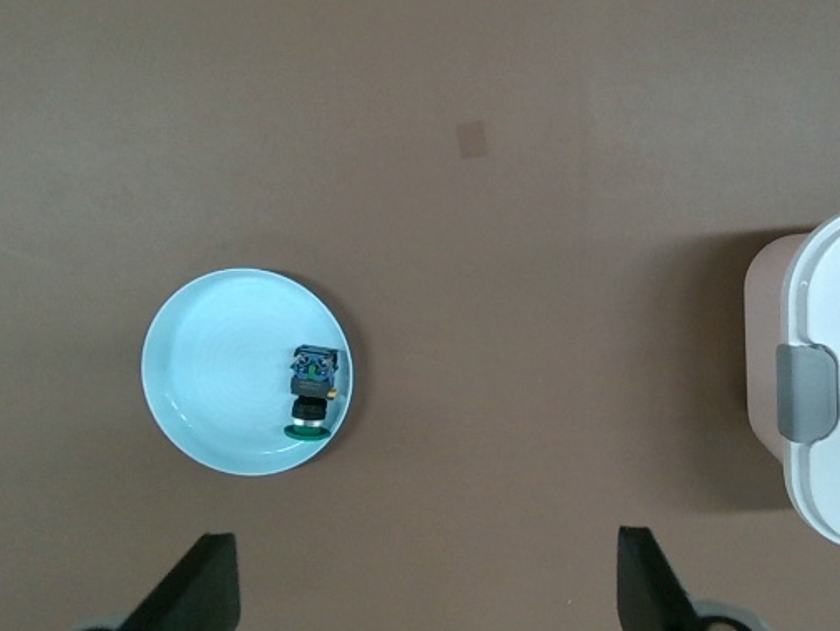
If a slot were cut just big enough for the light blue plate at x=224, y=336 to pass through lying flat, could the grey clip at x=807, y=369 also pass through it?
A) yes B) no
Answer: A
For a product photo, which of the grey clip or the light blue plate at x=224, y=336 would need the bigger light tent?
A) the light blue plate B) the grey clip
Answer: A
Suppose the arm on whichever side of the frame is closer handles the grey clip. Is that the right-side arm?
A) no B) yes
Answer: B
